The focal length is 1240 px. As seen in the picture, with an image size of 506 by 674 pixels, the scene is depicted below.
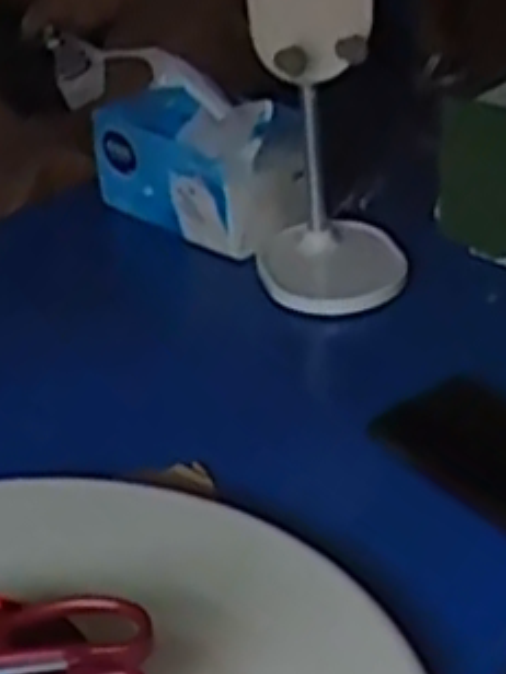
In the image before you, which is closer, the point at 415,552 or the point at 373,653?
the point at 373,653

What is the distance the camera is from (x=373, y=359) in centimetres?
89.4

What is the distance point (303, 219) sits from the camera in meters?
0.94

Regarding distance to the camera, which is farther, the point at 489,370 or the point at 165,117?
the point at 165,117

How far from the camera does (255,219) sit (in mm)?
941

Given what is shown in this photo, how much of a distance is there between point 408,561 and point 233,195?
303mm

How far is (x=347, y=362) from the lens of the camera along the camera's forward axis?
90.9 centimetres

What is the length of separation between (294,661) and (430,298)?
390 millimetres

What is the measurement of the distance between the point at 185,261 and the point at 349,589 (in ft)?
1.51

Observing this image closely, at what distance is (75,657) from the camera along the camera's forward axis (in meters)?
0.47

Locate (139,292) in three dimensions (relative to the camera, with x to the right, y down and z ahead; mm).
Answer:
(-95, -36, 1040)

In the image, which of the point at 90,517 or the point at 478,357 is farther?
the point at 478,357

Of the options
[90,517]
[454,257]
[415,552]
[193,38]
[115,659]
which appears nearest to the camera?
[115,659]

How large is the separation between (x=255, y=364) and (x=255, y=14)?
27.0 cm

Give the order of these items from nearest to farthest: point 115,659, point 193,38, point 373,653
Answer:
point 115,659 < point 373,653 < point 193,38

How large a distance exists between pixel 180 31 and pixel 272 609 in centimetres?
76.3

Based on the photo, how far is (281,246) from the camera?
933mm

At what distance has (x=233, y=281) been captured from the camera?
952mm

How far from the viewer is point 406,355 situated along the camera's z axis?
0.88 m

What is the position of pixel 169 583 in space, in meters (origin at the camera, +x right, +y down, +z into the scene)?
(-0.040, 0.118, 0.586)

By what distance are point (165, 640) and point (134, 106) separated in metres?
0.54

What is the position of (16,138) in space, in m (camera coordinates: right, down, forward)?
(-0.262, -0.216, 1.403)

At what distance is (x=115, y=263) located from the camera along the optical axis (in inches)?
41.59
